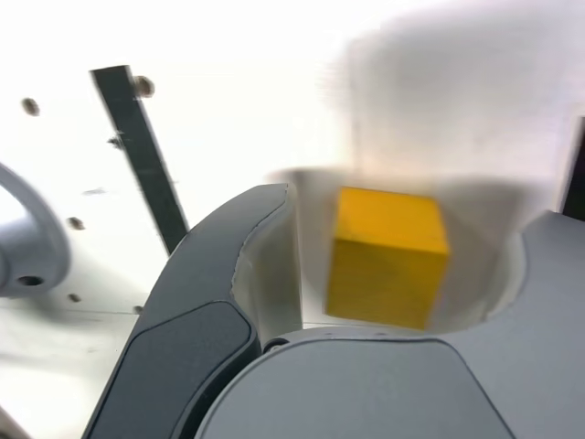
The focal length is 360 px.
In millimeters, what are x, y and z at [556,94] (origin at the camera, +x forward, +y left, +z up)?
(124, -93, 44)

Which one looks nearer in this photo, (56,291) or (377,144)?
(377,144)

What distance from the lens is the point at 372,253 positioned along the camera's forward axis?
12.7cm

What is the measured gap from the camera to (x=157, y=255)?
208 mm

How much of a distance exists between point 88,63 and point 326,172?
11.4 cm

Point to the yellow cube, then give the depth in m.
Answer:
(388, 256), 0.126 m

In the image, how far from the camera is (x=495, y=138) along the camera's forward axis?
135 mm

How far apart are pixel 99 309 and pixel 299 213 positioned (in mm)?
172

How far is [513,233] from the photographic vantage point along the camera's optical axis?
0.506ft

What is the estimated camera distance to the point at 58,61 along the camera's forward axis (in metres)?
0.156

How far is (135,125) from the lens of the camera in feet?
0.540

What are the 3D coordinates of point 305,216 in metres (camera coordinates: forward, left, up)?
(0.172, -0.008, 0.002)

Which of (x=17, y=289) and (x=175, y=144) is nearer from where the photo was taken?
(x=175, y=144)

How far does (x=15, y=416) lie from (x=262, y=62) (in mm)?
472

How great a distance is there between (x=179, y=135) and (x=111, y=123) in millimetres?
35

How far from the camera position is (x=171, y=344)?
0.067m

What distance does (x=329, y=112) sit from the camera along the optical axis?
0.470 feet

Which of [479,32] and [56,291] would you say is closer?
[479,32]
